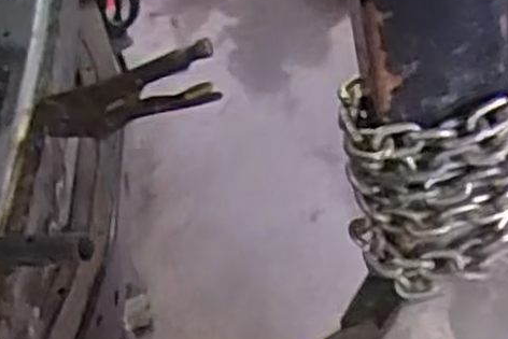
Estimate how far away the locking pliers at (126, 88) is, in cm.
79.7
